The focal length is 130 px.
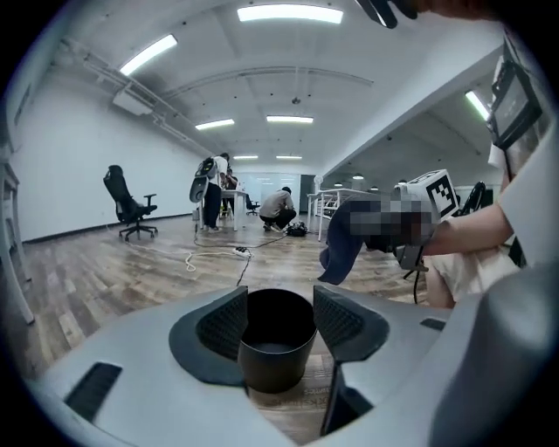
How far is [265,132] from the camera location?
12.695ft

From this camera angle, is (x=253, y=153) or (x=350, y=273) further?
(x=253, y=153)

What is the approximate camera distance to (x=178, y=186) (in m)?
3.617

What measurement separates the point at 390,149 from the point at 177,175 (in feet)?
24.149

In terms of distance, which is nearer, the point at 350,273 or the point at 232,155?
the point at 350,273

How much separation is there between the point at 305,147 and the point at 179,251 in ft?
17.138

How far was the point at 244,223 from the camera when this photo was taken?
3.308m

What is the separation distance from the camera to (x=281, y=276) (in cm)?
93.9

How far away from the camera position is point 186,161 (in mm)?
3766

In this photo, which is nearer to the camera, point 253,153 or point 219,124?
point 219,124

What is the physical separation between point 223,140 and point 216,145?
492mm

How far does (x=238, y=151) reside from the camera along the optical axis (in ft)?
16.883

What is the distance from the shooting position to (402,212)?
0.474 feet

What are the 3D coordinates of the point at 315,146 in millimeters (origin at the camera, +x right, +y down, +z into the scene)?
(1330, -2889, 4487)

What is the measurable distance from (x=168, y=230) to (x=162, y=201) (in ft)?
6.076

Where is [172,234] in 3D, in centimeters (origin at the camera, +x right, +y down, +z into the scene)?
(-173.8, 19.2, 177.3)

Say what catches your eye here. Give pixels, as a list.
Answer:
- bin (278, 349)

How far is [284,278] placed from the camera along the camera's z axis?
90.7 centimetres
